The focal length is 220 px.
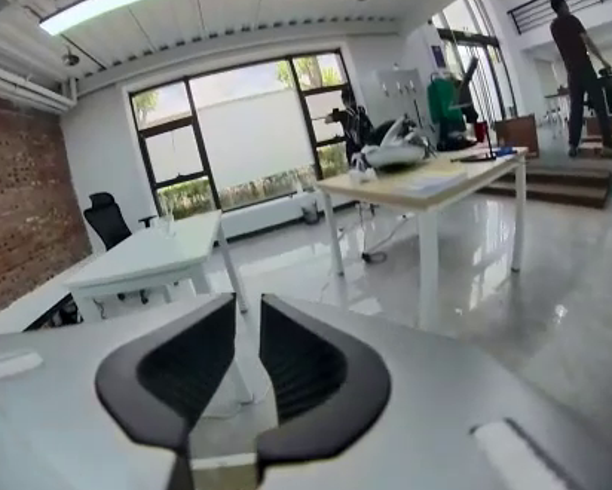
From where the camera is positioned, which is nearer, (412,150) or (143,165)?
(412,150)

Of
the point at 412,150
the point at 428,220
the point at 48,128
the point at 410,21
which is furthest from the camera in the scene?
the point at 410,21

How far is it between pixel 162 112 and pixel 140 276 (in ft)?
10.069

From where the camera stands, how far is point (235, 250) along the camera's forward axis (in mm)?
2836

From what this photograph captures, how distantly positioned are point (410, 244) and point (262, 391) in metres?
1.674

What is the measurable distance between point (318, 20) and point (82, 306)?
408.6 cm

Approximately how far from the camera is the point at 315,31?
7.826ft

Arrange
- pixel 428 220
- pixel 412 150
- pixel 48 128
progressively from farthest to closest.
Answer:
pixel 48 128, pixel 412 150, pixel 428 220

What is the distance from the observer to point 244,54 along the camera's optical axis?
2274 millimetres

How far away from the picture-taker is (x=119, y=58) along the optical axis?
1.553 metres

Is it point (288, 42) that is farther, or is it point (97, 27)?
point (288, 42)

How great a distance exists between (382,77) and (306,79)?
118.5 cm

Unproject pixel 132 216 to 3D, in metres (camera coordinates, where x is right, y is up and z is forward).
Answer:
(-2.454, 0.298, 2.606)

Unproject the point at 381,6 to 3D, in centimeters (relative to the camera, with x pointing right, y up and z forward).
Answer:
(140.6, 339.0, 221.1)

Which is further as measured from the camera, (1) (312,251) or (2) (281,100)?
(2) (281,100)

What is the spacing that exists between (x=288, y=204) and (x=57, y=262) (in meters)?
3.217

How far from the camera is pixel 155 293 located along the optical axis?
6.446 ft

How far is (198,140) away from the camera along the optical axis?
8.987 feet

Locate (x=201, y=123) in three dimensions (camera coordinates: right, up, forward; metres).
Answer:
(-1.492, 1.733, 2.681)

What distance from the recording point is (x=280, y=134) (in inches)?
123.55

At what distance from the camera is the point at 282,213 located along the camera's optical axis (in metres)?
3.251

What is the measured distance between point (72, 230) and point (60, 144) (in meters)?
1.277

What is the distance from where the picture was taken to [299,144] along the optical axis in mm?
3292
